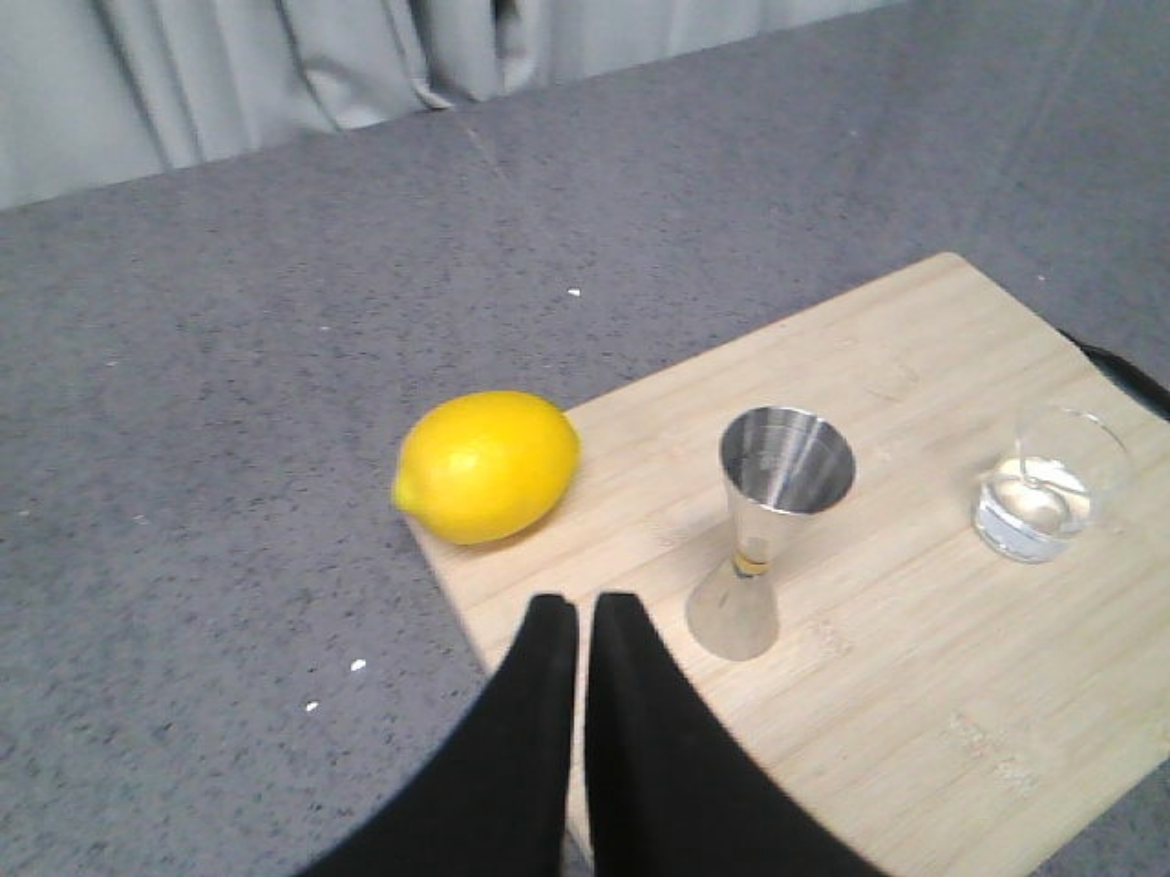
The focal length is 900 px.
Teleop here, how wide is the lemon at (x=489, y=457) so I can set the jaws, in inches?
2.7 in

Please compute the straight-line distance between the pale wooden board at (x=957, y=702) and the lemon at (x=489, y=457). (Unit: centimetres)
21.8 cm

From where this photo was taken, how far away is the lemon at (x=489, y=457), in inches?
14.8 in

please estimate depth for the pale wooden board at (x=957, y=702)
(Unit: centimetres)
37.5 cm

